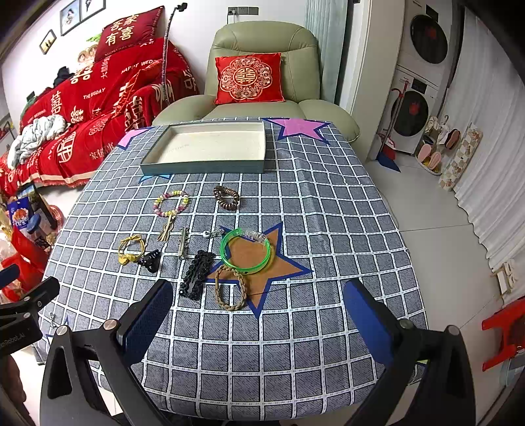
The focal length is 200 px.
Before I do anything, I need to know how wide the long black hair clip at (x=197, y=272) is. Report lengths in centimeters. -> about 3.0 centimeters
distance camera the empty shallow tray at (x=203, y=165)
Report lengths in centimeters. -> about 40.6 centimeters
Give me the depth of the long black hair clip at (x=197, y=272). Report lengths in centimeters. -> about 28.0 centimeters
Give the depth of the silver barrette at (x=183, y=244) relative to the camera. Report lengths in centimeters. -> about 30.7 centimeters
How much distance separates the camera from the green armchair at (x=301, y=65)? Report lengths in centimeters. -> about 99.0 centimeters
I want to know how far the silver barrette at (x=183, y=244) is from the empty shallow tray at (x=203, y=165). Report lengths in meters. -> about 0.185 meters
